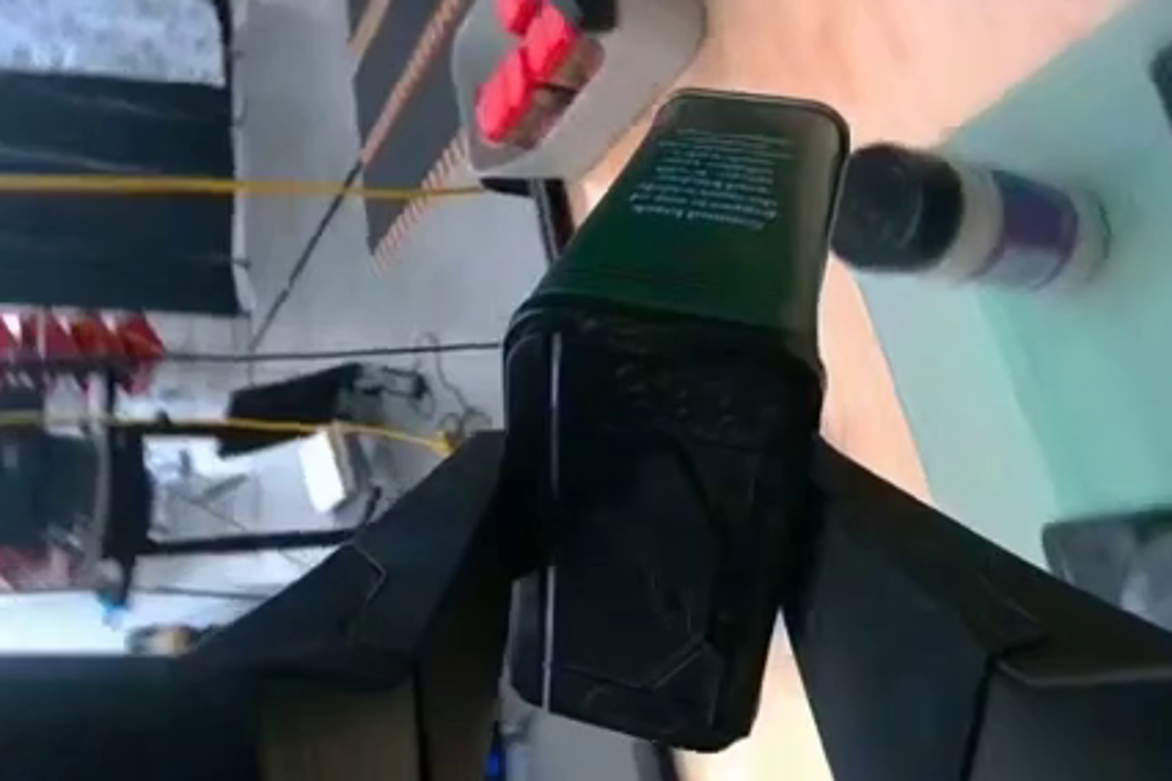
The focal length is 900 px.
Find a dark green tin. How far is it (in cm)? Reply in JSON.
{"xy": [669, 411], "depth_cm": 8.5}
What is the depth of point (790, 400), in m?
0.082
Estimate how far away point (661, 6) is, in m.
0.548
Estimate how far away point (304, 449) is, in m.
3.413
